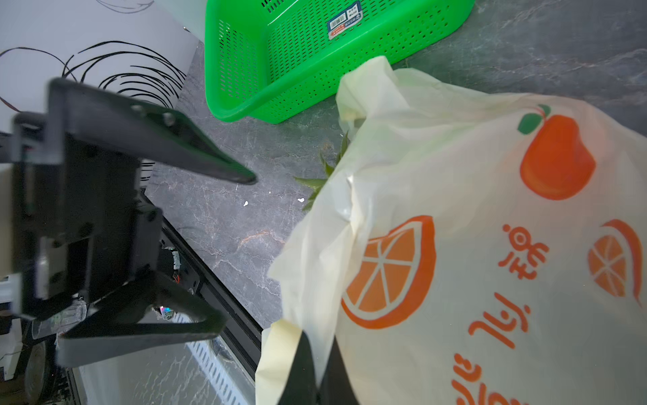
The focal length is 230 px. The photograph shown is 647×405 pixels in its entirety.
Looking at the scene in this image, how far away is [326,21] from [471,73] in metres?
0.229

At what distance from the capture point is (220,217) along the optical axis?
1.396 feet

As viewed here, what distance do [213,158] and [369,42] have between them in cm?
18.7

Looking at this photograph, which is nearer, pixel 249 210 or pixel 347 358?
pixel 347 358

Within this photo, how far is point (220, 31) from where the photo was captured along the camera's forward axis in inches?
14.34

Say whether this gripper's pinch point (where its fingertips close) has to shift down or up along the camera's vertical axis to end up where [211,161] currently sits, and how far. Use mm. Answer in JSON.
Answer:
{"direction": "up", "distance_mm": 69}

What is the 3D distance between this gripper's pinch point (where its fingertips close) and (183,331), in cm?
8.9

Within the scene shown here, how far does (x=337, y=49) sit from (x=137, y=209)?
21.2 centimetres

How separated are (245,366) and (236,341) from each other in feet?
0.125

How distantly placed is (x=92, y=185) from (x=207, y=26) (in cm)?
35.2

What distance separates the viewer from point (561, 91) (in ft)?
0.679

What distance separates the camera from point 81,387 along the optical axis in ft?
2.031

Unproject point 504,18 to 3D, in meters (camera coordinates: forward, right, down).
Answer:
(0.238, 0.198, -0.180)

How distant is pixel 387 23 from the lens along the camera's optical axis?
20.1 cm

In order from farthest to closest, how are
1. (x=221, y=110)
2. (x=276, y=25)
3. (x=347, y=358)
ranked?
(x=276, y=25) > (x=221, y=110) > (x=347, y=358)

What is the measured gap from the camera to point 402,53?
0.874ft

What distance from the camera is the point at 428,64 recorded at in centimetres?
27.0

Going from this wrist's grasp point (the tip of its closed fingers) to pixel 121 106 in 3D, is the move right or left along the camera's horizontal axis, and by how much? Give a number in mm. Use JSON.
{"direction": "left", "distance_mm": 88}

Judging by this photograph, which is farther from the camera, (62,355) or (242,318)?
(242,318)

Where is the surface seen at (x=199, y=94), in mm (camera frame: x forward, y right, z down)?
(524, -271, -231)

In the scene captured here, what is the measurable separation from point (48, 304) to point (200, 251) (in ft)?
1.096

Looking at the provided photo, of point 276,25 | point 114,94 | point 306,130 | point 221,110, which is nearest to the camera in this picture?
point 114,94

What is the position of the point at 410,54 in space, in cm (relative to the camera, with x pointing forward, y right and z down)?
(27.3, 11.3, -16.6)

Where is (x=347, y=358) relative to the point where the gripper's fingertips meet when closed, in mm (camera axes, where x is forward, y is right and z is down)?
(41, 18, 38)

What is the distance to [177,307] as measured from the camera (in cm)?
15.6

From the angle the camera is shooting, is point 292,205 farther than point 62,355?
Yes

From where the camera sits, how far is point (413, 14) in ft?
0.641
